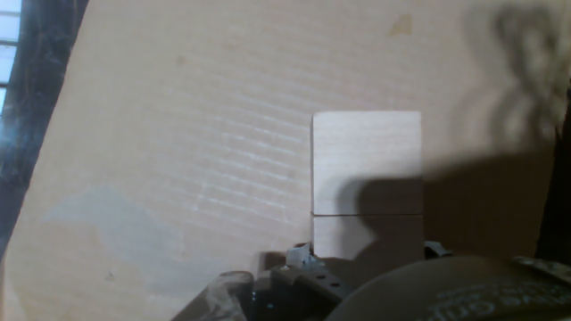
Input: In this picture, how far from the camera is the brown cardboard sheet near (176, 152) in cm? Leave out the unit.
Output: 23.9
